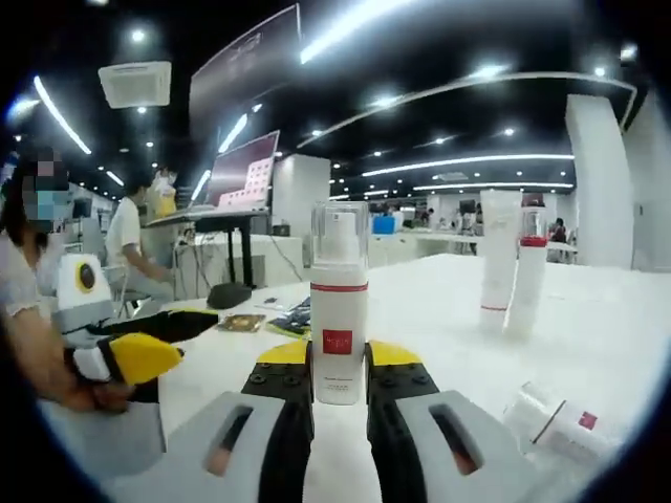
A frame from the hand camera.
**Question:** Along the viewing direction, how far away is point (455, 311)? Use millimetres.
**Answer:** 325 mm

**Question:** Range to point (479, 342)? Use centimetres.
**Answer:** 22 cm

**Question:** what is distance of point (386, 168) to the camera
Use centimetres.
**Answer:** 479 cm

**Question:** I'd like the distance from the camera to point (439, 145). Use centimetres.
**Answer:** 380 cm

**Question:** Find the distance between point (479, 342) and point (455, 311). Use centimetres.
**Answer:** 11 cm

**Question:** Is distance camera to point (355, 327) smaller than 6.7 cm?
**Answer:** nope

